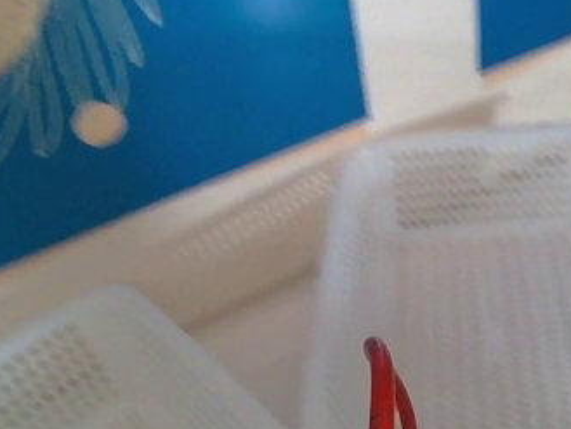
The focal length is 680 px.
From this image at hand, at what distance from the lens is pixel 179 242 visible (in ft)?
2.067

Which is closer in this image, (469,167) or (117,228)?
(117,228)

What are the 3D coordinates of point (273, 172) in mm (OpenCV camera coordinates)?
(-10, -38, 633)

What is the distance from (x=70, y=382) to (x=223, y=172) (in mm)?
214

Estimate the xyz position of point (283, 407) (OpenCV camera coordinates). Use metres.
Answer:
(-0.001, 0.161, 0.570)

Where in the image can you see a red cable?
(379, 415)

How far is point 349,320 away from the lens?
1.722 ft

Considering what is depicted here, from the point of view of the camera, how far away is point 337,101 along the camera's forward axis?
2.035 feet

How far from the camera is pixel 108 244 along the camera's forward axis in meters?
0.603

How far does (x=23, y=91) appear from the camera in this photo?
0.513 m

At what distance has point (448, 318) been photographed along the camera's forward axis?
59.1 centimetres

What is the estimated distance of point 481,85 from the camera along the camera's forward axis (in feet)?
2.224

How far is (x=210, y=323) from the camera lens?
2.193ft

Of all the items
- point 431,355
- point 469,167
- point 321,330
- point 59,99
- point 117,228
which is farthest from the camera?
point 469,167

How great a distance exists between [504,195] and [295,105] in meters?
0.221

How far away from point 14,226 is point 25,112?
96mm

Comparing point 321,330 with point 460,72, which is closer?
point 321,330

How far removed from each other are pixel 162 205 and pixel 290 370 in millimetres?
181
